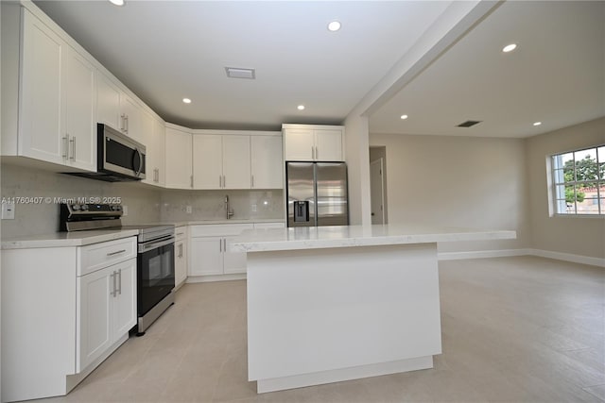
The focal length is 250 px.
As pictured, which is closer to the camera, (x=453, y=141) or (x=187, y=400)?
(x=187, y=400)

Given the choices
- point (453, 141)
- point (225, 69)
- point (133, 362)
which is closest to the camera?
point (133, 362)

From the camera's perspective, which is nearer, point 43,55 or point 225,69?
point 43,55

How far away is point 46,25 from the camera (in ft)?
5.16

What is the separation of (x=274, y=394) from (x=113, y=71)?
3196 mm

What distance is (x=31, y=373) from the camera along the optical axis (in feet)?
4.68

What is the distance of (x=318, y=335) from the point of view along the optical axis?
1.50 meters

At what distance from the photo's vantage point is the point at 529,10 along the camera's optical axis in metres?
1.88

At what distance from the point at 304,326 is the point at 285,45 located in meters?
2.23

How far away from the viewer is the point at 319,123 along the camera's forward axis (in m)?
4.07

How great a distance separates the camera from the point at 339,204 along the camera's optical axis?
3.71m

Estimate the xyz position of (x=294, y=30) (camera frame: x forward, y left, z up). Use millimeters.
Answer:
(1982, 64, 1369)

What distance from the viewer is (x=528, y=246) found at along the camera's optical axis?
211 inches

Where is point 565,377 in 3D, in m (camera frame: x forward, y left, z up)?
(1.54, -1.64, -1.09)

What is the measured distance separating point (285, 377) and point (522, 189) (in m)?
6.40

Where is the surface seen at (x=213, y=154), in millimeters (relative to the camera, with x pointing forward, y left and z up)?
(3928, 1416, 749)

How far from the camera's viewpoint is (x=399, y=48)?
2.23 meters

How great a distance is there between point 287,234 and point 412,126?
13.2ft

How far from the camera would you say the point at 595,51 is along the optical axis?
7.92 feet

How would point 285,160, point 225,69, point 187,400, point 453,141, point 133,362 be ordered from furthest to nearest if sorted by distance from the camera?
point 453,141
point 285,160
point 225,69
point 133,362
point 187,400

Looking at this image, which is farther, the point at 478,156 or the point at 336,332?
the point at 478,156

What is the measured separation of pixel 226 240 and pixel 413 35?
3.26 m

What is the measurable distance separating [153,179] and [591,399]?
13.6 ft
